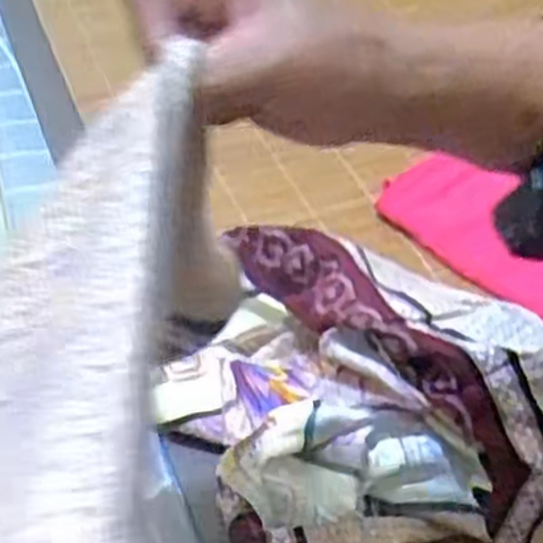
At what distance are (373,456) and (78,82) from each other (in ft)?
1.954

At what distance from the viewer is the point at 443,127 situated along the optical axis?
0.391 m

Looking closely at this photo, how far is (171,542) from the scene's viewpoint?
58.0 centimetres

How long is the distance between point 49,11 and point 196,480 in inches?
27.17

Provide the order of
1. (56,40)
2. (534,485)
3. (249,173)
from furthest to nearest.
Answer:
(56,40) > (249,173) > (534,485)

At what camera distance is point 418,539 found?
57.7cm

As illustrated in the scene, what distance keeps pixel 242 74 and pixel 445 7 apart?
3.020ft

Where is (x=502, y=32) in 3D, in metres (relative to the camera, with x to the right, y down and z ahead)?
(0.094, -0.098, 0.391)

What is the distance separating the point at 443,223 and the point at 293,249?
17.2 centimetres

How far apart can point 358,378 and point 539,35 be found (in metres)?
0.271

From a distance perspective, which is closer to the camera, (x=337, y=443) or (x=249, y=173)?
(x=337, y=443)

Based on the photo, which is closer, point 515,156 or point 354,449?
point 515,156

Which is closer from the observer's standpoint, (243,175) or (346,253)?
(346,253)

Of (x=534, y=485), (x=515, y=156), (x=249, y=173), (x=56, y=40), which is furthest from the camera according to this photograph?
(x=56, y=40)

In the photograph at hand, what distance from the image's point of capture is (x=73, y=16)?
1100 mm

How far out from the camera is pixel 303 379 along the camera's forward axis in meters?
0.623

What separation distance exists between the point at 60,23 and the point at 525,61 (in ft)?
2.631

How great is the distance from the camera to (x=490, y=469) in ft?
1.826

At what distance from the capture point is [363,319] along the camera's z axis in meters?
0.580

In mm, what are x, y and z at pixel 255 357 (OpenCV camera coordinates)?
(-12, 64, 681)

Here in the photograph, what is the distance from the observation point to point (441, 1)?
3.897 feet

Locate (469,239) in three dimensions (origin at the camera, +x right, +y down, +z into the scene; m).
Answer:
(0.161, -0.026, 0.772)

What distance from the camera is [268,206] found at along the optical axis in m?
0.862
